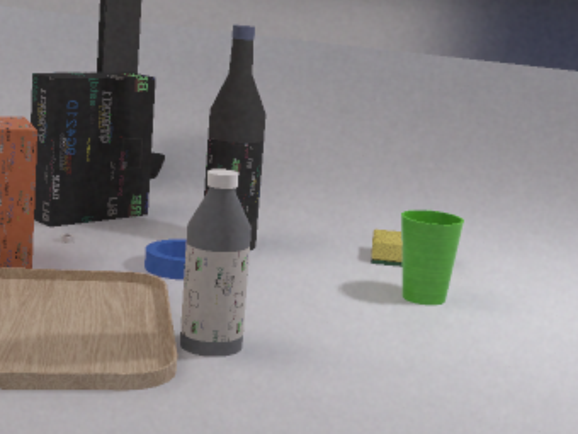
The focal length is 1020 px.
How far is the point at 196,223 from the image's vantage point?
3.239 feet

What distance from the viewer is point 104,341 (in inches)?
39.96

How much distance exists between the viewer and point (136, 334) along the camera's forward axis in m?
1.040

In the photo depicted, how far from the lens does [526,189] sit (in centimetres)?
198.6

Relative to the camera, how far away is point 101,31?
5.170ft

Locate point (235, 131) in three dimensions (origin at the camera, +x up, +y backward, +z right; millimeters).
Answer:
(112, -1339, -71)

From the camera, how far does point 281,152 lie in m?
2.180

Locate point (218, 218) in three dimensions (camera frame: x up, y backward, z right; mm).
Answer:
(-1, -980, -68)

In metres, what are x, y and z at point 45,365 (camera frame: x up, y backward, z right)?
(-0.135, -0.945, -0.224)

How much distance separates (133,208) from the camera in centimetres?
152.0

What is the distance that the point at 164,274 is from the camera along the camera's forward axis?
4.078ft

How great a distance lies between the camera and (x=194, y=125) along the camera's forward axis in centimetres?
245.8
